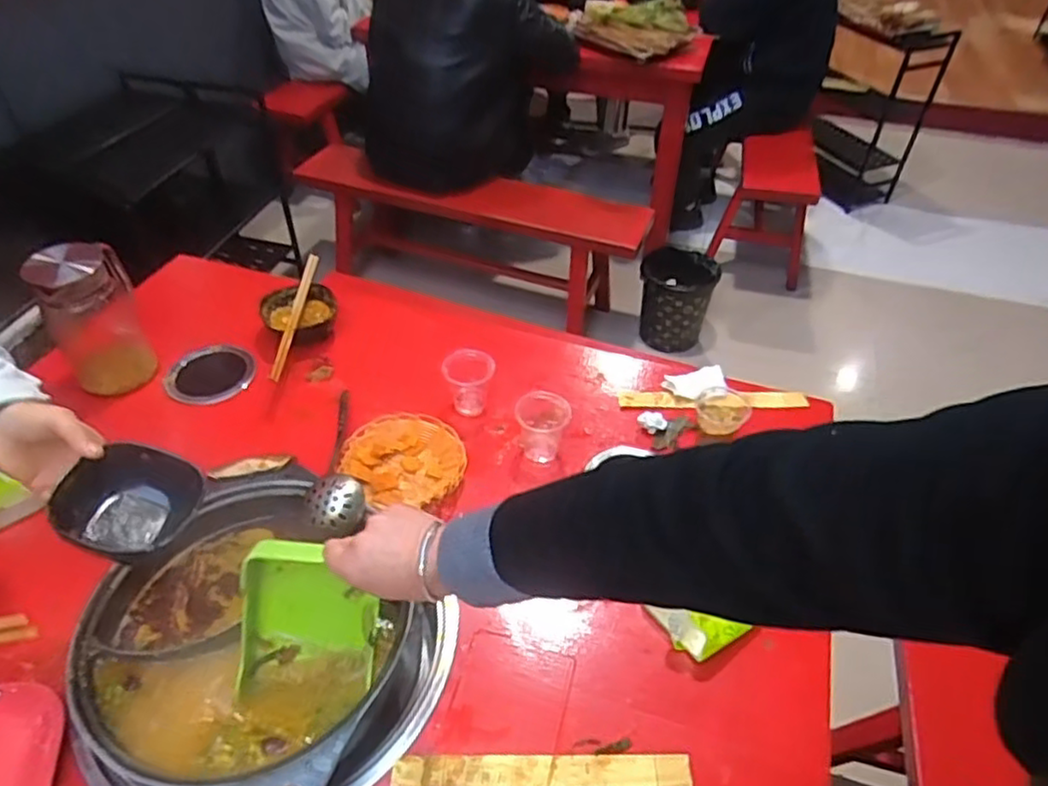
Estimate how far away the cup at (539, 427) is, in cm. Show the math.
Opposite edges: (543, 390), (543, 464)
Real size ≈ 9.5 cm
Apparent size = 464 - 390 = 74 px
Focal length ≈ 680 px
Depth = focal length × real size / apparent size = 680 × 9.5 / 74 = 87.3 cm
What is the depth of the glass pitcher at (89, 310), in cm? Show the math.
Opposite edges: (58, 243), (132, 391)
Real size ≈ 22.3 cm
Apparent size = √((132 - 58)² + (391 - 243)²) = 165 px
Depth = focal length × real size / apparent size = 680 × 22.3 / 165 = 91.9 cm
